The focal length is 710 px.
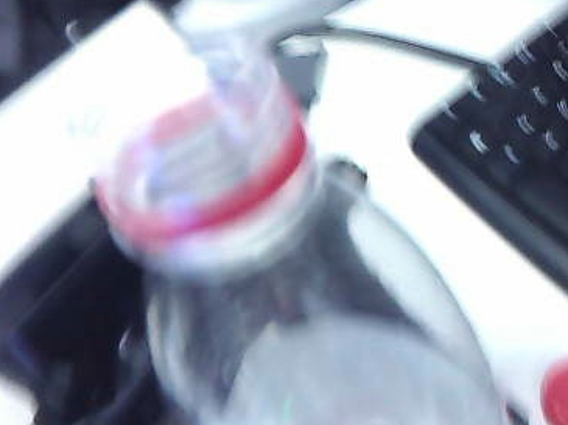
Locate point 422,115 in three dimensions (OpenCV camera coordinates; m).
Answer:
(0.082, -0.057, 0.412)

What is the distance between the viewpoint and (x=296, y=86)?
45.1 centimetres

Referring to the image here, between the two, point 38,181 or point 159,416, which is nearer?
point 38,181

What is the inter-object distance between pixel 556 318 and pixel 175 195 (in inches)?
9.97

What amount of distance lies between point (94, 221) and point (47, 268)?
1.1cm

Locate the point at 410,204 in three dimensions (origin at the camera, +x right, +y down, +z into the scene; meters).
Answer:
(0.067, -0.004, 0.370)

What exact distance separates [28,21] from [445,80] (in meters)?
0.270

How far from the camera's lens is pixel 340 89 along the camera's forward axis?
45.4 centimetres

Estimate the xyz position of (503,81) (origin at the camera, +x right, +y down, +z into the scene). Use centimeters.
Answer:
(11.9, -7.1, 37.3)

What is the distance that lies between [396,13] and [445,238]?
0.214 meters

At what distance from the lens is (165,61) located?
14.2 centimetres

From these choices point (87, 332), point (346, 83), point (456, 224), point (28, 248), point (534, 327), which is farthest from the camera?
point (346, 83)

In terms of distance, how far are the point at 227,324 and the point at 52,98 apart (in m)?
0.055

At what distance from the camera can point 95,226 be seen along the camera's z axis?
0.438 ft

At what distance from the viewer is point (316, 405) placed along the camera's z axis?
0.115m

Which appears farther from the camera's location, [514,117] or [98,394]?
[514,117]

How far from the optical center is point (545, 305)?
12.08 inches

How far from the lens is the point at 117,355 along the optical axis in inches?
7.07

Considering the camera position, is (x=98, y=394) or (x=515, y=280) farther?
(x=515, y=280)

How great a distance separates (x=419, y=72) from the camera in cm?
44.2

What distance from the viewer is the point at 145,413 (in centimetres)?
17.4

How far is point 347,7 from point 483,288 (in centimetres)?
31.8

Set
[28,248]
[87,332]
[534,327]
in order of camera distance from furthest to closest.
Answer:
[534,327] → [87,332] → [28,248]
